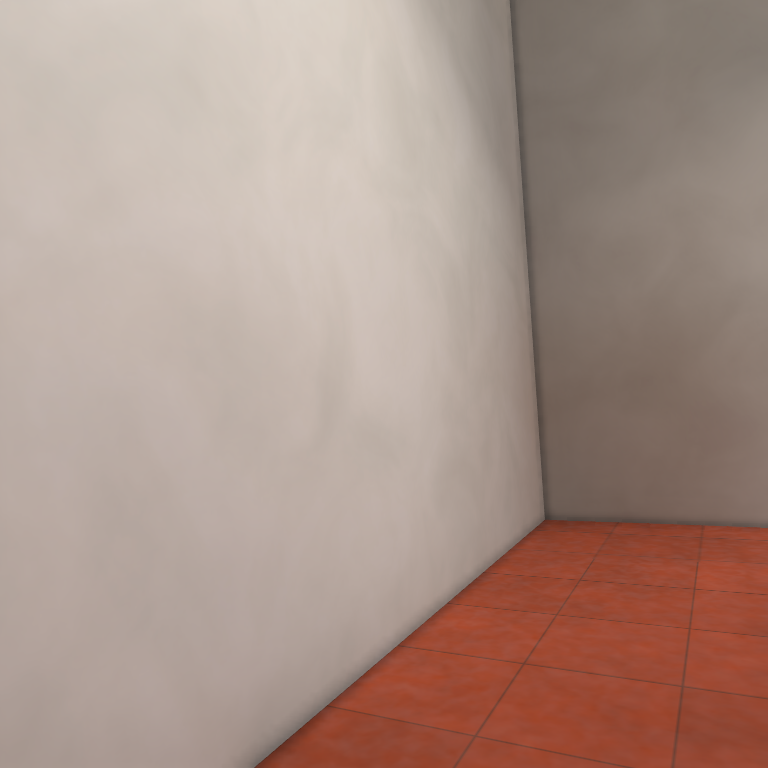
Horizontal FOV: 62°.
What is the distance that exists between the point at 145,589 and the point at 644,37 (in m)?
2.672

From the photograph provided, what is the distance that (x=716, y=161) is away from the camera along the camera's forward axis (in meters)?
2.394

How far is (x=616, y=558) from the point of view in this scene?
2.074 meters

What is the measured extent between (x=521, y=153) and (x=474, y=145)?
2.030ft

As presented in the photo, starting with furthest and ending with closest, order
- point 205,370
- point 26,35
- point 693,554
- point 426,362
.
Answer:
1. point 693,554
2. point 426,362
3. point 205,370
4. point 26,35

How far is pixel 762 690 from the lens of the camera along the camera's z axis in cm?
116.9

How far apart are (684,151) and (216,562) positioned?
7.663ft

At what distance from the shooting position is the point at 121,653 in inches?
32.39

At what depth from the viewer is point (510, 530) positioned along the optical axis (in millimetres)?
2293

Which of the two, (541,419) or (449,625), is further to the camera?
(541,419)

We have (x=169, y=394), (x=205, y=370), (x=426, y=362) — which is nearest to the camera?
(x=169, y=394)

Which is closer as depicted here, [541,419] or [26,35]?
[26,35]

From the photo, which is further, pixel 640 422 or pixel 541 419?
pixel 541 419

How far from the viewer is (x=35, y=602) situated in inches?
28.59

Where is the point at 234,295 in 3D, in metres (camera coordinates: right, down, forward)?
(-0.247, -0.146, 1.059)

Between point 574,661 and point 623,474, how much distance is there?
137.2 centimetres

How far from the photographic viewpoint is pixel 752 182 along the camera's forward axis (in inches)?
92.19

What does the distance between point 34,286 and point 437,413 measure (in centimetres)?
118.5

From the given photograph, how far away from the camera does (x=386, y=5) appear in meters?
1.650

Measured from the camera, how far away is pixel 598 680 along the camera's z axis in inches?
49.14

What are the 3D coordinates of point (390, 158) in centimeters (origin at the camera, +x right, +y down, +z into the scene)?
(1.6, -56.9, 161.4)

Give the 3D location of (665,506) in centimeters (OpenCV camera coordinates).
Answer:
(110.0, 47.9, 250.1)

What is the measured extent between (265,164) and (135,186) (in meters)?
0.320
